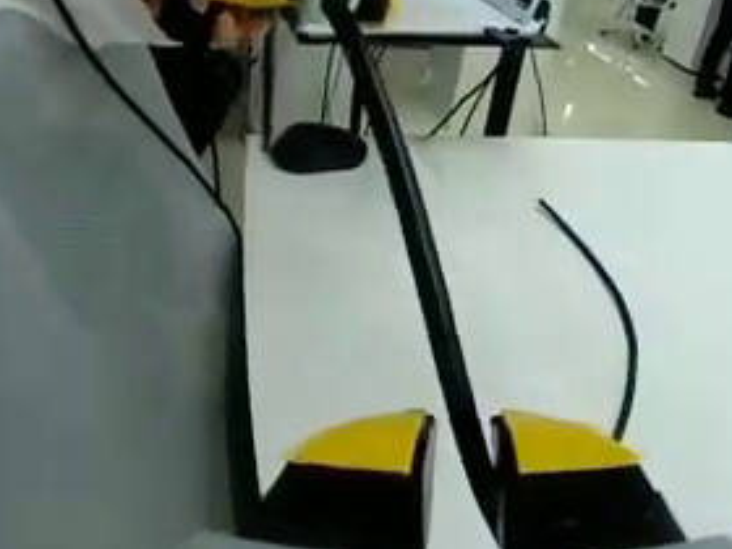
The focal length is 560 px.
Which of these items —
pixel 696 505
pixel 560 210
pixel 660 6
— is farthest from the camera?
pixel 660 6

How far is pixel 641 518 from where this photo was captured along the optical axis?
2.82 inches

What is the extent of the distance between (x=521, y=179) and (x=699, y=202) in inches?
9.05

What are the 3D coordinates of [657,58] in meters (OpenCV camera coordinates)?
(2.230, -1.631, 3.581)

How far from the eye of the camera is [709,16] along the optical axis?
3.004 metres

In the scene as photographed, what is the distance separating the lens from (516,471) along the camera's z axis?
92 mm

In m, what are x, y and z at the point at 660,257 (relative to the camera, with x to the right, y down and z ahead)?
(0.284, -0.009, 0.484)

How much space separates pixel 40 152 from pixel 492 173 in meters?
0.457

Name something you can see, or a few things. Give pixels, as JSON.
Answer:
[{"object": "cable", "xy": [411, 220]}]

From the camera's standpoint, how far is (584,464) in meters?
0.090

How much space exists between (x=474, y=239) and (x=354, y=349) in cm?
17.0

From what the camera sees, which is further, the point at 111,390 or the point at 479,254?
the point at 479,254

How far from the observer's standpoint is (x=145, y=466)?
0.247 m

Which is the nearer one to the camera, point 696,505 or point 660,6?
point 696,505

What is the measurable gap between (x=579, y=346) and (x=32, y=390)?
356 mm

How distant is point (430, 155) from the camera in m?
0.596

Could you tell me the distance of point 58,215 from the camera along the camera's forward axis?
247 mm

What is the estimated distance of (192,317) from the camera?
0.353 m
